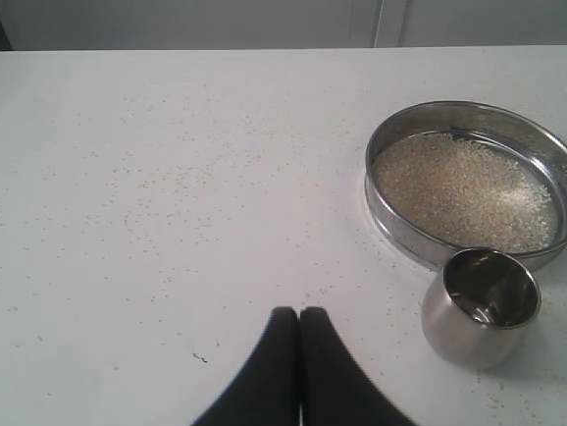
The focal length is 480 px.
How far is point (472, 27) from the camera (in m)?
1.064
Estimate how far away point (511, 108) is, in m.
0.593
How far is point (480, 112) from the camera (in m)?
0.535
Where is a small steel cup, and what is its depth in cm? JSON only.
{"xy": [481, 304], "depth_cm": 39.2}
